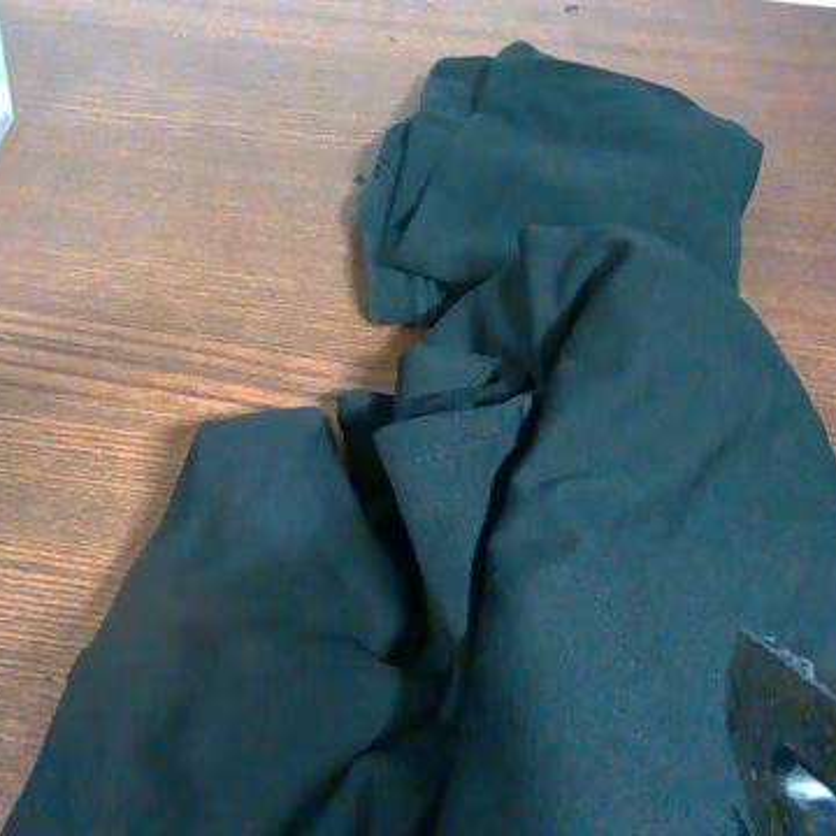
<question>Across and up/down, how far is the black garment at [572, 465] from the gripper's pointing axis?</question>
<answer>Go 2.7 inches right and 0.9 inches down.</answer>
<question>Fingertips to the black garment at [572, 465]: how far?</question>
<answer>Close to 5.0 inches.</answer>
